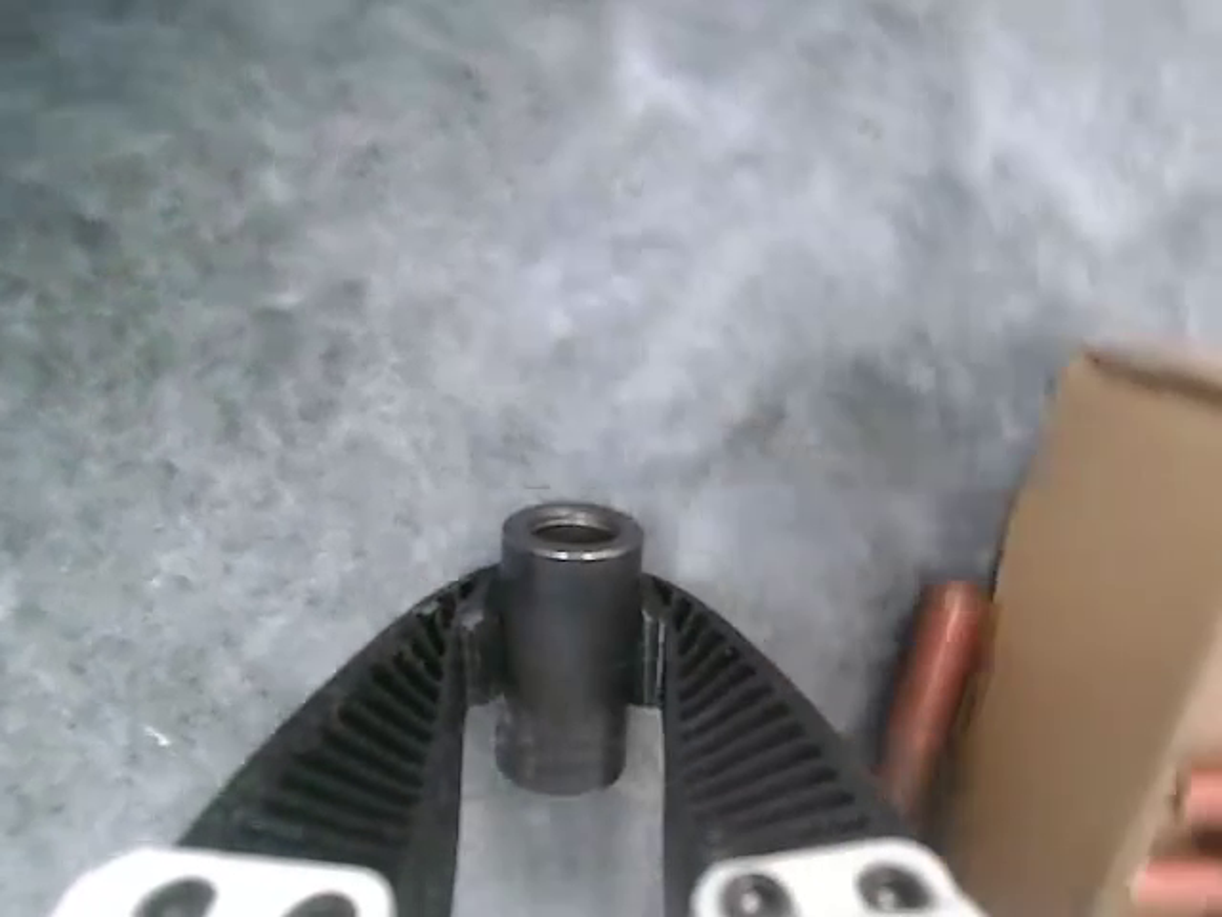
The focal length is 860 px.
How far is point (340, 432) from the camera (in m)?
0.11
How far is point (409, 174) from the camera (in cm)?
10.4
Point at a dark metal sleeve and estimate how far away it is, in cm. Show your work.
Location: (566, 593)
Endpoints: (561, 794), (568, 505)
Size in the image = √((568 − 561)² + (794 − 505)²) = 289 px
Physical size ≈ 3.8 cm
Depth = focal length × physical size / size in the image = 860 × 3.8 / 289 = 11.3 cm
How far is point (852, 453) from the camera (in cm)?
12.4
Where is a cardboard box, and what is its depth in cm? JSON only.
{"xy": [1100, 682], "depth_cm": 10.7}
